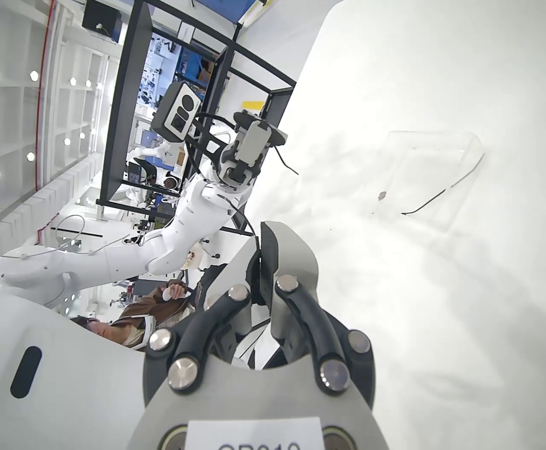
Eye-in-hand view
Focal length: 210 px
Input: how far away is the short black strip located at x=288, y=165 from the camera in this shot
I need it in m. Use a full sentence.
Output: The short black strip located at x=288, y=165 is at a depth of 0.507m.
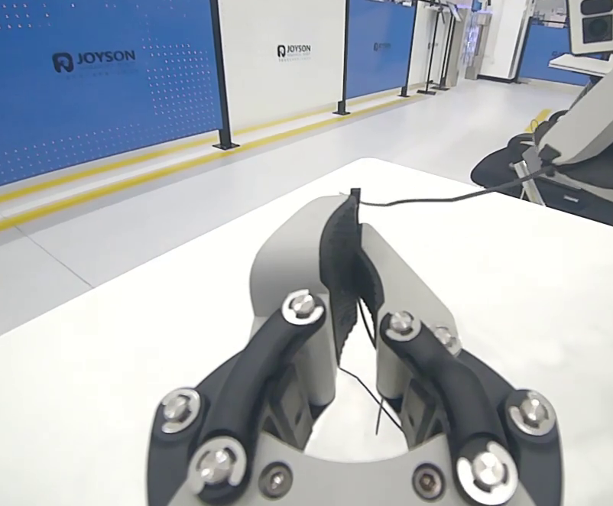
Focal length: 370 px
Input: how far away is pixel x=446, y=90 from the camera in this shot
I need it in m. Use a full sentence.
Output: Pixel x=446, y=90 is at a depth of 4.538m.
